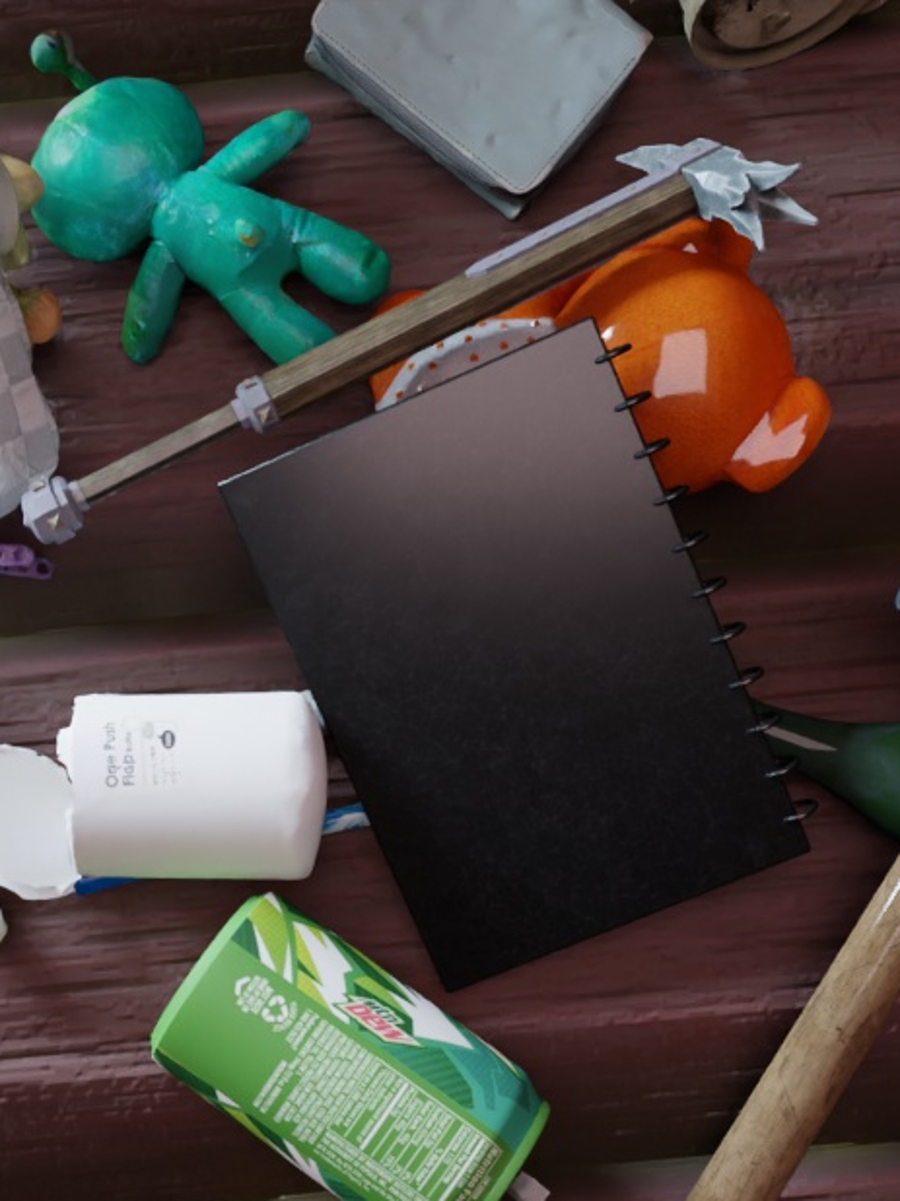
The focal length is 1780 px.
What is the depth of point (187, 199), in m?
0.737
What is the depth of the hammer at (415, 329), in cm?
71.6
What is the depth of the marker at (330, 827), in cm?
76.0
